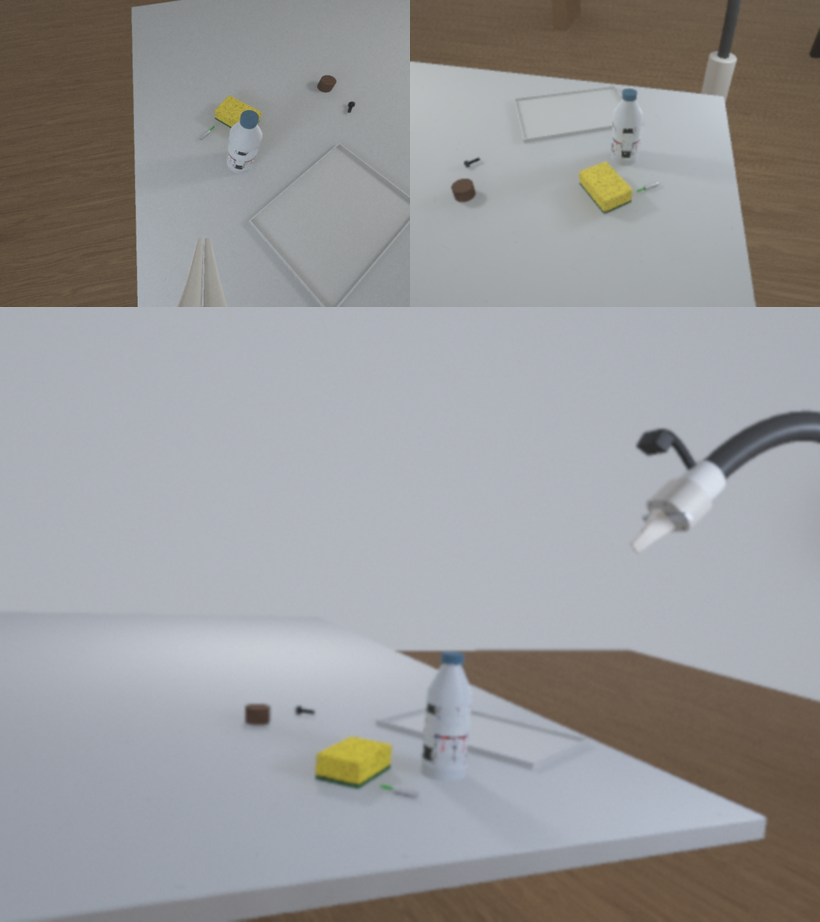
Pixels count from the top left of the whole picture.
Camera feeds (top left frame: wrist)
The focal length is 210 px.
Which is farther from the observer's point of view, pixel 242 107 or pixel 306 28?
pixel 306 28

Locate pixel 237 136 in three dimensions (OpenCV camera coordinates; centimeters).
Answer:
(5.7, -2.9, 37.6)

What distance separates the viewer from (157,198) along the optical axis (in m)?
0.460

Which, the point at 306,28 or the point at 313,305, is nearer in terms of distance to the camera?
the point at 313,305

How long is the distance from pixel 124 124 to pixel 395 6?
1438 millimetres

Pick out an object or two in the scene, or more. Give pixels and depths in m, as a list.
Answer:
- sponge (231,111): 0.522 m
- bottle (244,142): 0.374 m
- plug (206,134): 0.524 m
- tray (334,223): 0.416 m
- cylinder (326,83): 0.565 m
- bolt (350,106): 0.544 m

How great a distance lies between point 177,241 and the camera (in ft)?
1.366

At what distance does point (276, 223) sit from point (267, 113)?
0.282 metres

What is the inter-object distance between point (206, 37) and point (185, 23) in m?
0.114

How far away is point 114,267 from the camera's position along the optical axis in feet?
3.345

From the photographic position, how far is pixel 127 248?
105.7cm

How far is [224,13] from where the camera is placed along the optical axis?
0.792 m

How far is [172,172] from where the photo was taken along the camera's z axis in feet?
1.599

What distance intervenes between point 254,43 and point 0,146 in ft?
5.526

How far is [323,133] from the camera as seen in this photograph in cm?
52.1

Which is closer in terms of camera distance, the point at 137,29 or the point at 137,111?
the point at 137,111

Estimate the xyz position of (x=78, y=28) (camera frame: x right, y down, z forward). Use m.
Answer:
(-1.186, -1.180, 2.003)

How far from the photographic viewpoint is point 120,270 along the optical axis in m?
1.011
